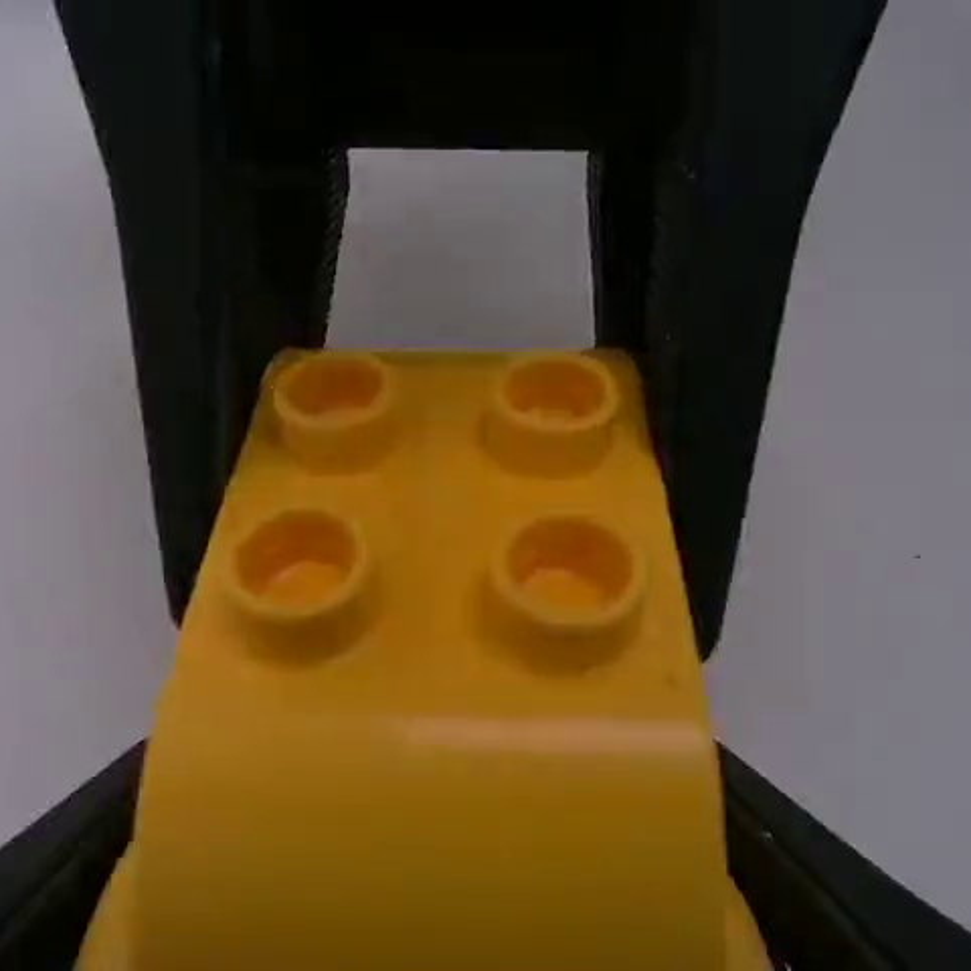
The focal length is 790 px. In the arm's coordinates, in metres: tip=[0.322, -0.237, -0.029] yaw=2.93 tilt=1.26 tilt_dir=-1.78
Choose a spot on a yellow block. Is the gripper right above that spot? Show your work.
Yellow block: at (431, 676)
Going straight down, the gripper lands at: (424, 779)
Error right in the picture ~ 0.001 m
Error up in the picture ~ -0.016 m, ignoring height (the point only appears above the landing spot because of the viewpoint)
Picture right, in the arm's axes = (cos(yaw), sin(yaw)) = (cos(2.93), sin(2.93)) = (-0.978, 0.210)
Picture up, in the arm's axes = (-sin(yaw), cos(yaw)) = (-0.210, -0.978)
Move = error right * picture right + error up * picture up = 0.001 * (-0.978, 0.210) + (-0.016) * (-0.210, -0.978) = (0.002, 0.016) m
New position = tip + move = (0.322, -0.237) + (0.002, 0.016) = (0.324, -0.221) m
Distance to move = sqrt(0.002**2 + 0.016**2) = 0.016 m
Lined up (within 0.02 m)? 0.016 < 0.02, so yes
